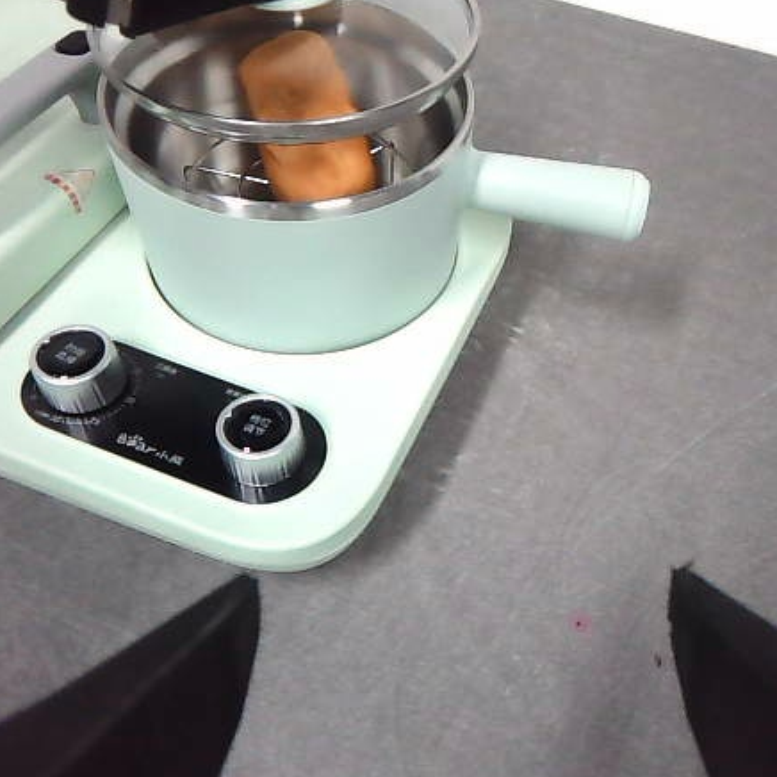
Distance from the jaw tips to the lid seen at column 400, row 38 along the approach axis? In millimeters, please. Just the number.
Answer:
300
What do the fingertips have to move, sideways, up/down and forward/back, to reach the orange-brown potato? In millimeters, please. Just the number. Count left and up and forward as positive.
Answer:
(+75, +77, +278)
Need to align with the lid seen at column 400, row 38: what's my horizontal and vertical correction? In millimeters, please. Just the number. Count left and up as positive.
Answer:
(+29, +95)
